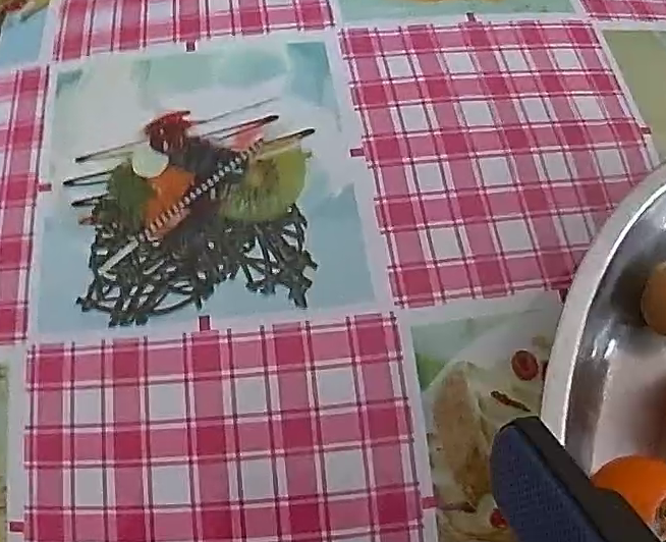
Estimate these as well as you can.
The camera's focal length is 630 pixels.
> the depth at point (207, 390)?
Around 192 millimetres.
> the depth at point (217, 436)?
Around 187 millimetres.
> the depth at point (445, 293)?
Around 210 millimetres.
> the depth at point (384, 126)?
Around 236 millimetres.
